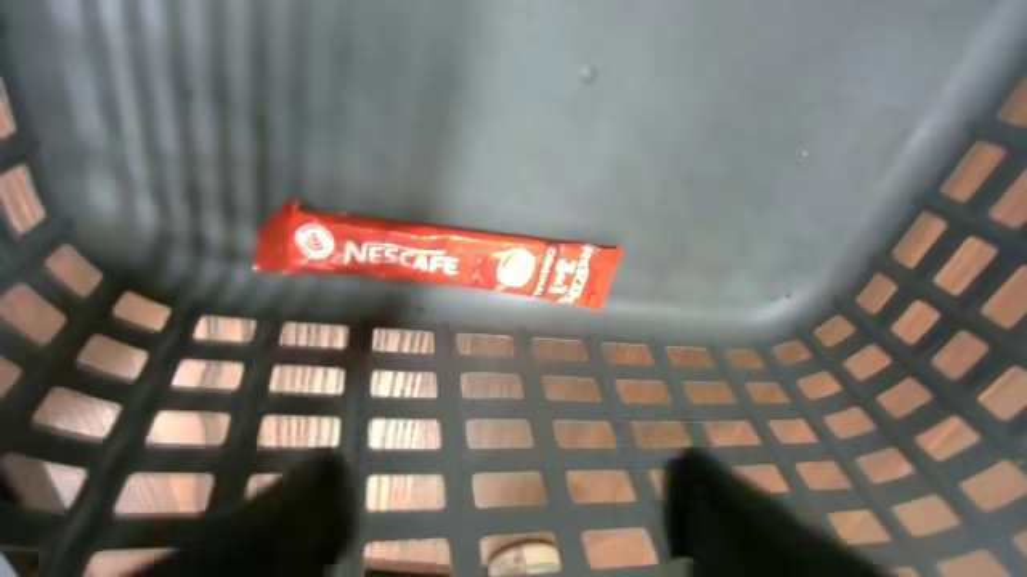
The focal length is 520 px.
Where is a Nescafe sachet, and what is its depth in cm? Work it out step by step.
Position in the image: (435, 265)
Endpoints: (258, 234), (615, 275)
Apparent size = √((615 - 258)² + (275 - 234)²) = 359 px
Real size ≈ 15.5 cm
Depth = focal length · real size / apparent size = 520 · 15.5 / 359 = 22.5 cm
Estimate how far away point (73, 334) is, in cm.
16.7
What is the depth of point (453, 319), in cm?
24.8
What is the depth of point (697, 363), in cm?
27.4
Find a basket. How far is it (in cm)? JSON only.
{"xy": [674, 129], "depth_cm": 21.3}
